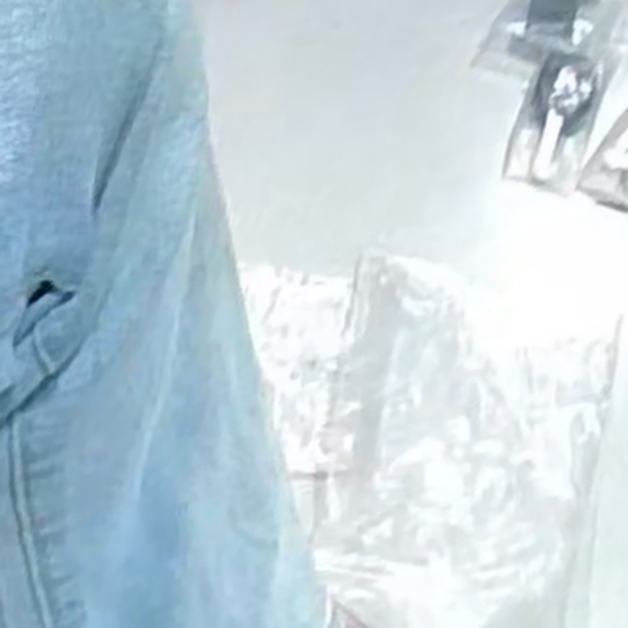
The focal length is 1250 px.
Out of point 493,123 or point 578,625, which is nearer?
point 578,625

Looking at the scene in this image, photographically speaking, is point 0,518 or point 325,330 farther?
point 325,330

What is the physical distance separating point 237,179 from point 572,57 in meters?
0.22

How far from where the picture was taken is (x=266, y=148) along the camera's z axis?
31.60 inches

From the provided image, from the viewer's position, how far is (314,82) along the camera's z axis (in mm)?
824

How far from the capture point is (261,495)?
0.41m

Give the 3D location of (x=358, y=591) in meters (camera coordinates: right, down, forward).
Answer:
(0.021, 0.128, 0.578)

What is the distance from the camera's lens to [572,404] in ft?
2.22

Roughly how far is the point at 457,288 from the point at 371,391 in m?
0.09

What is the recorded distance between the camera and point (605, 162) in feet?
2.48

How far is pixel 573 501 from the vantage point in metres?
0.66

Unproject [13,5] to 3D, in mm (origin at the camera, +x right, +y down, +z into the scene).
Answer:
(-55, -57, 228)

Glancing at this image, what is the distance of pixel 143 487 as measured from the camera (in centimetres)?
33.8

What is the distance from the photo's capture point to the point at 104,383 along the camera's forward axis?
287 mm

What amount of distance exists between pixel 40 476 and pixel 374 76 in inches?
22.58

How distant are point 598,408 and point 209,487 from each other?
0.35 metres

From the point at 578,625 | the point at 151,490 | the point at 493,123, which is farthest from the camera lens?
the point at 493,123

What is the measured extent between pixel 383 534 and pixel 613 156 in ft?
0.92

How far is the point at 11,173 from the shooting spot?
0.23 metres

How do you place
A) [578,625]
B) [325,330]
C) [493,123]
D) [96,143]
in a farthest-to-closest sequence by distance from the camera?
[493,123] → [325,330] → [578,625] → [96,143]

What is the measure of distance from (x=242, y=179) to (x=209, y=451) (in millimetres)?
444

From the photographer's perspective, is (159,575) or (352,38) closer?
(159,575)

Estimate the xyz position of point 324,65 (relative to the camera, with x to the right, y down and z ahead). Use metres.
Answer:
(0.006, -0.163, 0.831)
